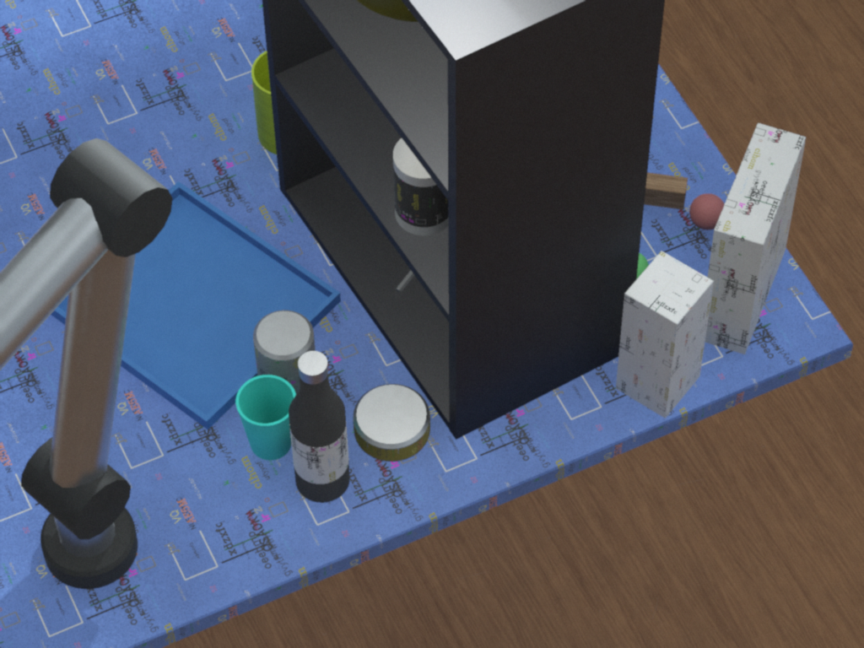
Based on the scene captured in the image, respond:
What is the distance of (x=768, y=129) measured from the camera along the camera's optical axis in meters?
2.773

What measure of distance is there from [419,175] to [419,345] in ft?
1.024

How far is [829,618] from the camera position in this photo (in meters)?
3.433

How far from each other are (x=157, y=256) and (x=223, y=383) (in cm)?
19.7

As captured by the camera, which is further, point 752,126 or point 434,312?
point 752,126

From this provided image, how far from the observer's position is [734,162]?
387.7 cm

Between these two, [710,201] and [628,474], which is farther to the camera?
[628,474]

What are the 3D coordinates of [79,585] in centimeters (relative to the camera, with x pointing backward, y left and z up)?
(-268.8, 37.5, -27.9)

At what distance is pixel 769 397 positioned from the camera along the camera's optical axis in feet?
11.925

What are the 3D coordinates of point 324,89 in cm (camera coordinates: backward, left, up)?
(-279.3, 11.9, 26.0)

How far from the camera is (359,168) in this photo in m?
2.730

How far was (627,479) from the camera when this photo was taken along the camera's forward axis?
3.559m

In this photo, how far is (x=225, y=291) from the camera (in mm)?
2911

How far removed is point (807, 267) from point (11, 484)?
4.752ft

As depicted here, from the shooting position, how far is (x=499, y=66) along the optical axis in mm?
2308

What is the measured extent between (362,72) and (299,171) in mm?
448

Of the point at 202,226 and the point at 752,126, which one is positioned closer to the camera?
the point at 202,226
